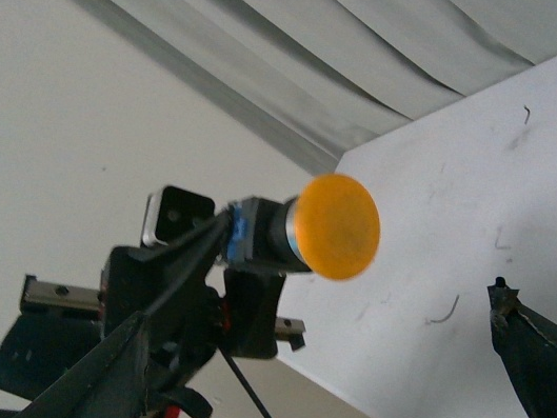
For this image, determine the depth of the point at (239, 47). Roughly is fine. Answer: 774 mm
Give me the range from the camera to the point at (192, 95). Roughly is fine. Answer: 889 mm
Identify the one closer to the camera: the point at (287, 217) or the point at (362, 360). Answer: the point at (287, 217)
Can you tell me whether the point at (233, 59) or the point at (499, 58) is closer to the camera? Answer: the point at (499, 58)
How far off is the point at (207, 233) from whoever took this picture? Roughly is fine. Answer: 192 mm
